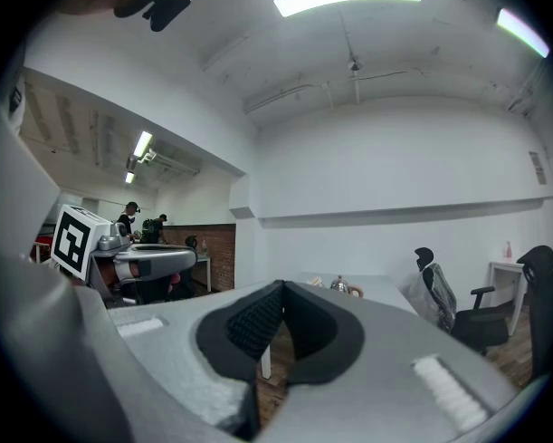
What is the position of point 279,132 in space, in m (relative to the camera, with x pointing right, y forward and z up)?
(0.037, 1.951, 1.416)

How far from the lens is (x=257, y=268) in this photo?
1.859 metres

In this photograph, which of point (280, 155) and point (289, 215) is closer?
point (289, 215)

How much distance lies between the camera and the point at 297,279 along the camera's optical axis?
1.419m

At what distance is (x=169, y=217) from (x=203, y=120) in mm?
3840

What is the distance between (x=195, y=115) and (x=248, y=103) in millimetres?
1044

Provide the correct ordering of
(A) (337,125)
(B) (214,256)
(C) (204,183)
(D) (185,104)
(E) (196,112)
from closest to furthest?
(D) (185,104) → (E) (196,112) → (A) (337,125) → (B) (214,256) → (C) (204,183)

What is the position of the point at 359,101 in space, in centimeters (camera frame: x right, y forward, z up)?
(116.5, 135.6, 167.9)

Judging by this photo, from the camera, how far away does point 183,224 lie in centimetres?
324.5

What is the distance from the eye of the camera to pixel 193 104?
3.682 ft

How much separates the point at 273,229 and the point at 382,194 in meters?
1.423

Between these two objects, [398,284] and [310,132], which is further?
[310,132]

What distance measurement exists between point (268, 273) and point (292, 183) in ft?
4.263

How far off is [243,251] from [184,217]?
2.409m

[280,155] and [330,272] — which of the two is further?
[280,155]

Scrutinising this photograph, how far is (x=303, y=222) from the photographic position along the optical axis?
5.713ft

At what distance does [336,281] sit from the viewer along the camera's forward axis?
2.329 feet

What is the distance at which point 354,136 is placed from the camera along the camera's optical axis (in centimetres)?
137.8

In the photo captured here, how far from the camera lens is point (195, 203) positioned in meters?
3.028

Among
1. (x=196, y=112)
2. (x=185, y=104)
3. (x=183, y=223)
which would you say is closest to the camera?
(x=185, y=104)

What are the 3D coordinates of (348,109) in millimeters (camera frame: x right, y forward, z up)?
(1000, 1432, 1558)

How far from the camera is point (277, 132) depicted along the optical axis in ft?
6.452

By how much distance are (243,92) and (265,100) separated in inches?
16.21
